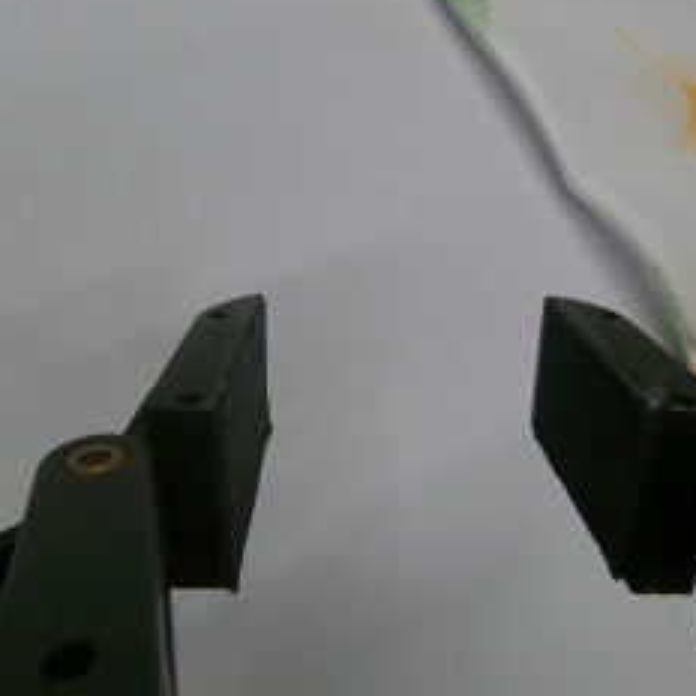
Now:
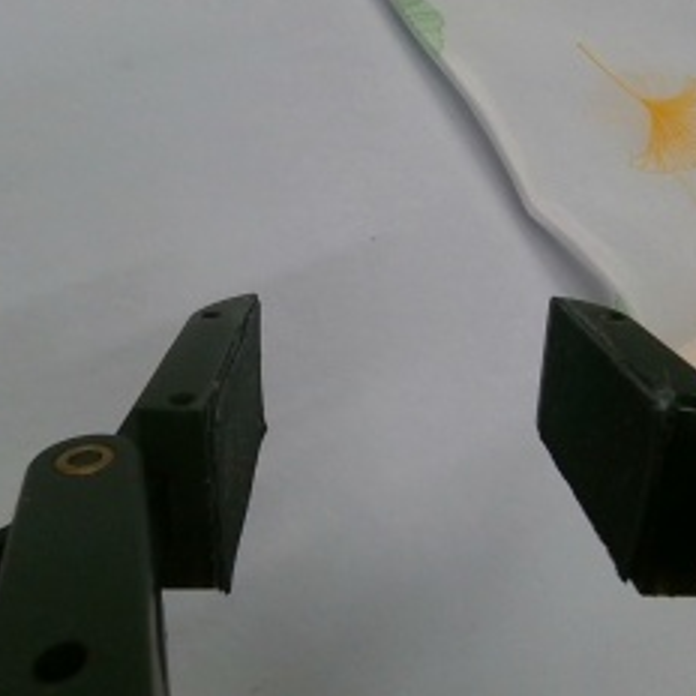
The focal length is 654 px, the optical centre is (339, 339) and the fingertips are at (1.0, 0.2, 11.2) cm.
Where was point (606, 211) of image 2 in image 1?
[645, 188]
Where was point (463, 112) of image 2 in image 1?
[506, 93]
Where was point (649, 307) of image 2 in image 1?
[687, 278]
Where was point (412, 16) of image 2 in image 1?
[458, 1]
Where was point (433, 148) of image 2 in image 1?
[475, 128]
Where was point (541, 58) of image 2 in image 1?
[583, 42]
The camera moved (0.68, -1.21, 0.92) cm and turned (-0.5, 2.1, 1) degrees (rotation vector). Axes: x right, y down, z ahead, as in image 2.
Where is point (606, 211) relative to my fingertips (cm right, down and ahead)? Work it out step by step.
Match in image 1: (645, 188)
Lens distortion: small
Without the rotation = (645, 188) rotated by (0.5, -2.1, -1) degrees = (614, 179)
Disparity in y = 179 - 211 = -32 px
Pixels from centre = 179 - 339 = -160 px
Depth = (focal length * move down - pixels from centre * move ahead) / disparity = (654 * (-1.21) - (-160) * 0.92) / (-32) = (-791.34 - (-147.2)) / (-32) = -644.14 / (-32) = 20.1 cm
Right of the camera = (x - centre x) * depth / focal length = (606 - 339) * 20.1 / 654 = 8.2 cm
Down from the camera = (y - centre y) * depth / focal length = (211 - 339) * 20.1 / 654 = -3.9 cm
Offset = (right, down, depth) - fingertips = (8.2, -3.9, 20.1) - (1.0, 0.2, 11.2) = (7.2, -4.1, 8.9) cm
If I closed now, would that point be between the fingertips? no
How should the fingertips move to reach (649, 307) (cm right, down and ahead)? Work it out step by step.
Match in image 1: (687, 278)
Lens distortion: small
Without the rotation = (687, 278) rotated by (0.5, -2.1, -1) degrees = (656, 268)
Disparity in y = 268 - 307 = -39 px
Pixels from centre = 268 - 339 = -71 px
Depth = (focal length * move down - pixels from centre * move ahead) / disparity = (654 * (-1.21) - (-71) * 0.92) / (-39) = (-791.34 - (-65.32)) / (-39) = -726.02 / (-39) = 18.6 cm
Right of the camera = (x - centre x) * depth / focal length = (649 - 339) * 18.6 / 654 = 8.8 cm
Down from the camera = (y - centre y) * depth / focal length = (307 - 339) * 18.6 / 654 = -0.9 cm
Offset = (right, down, depth) - fingertips = (8.8, -0.9, 18.6) - (1.0, 0.2, 11.2) = (7.8, -1.1, 7.4) cm
If I closed now, would that point be between the fingertips? no
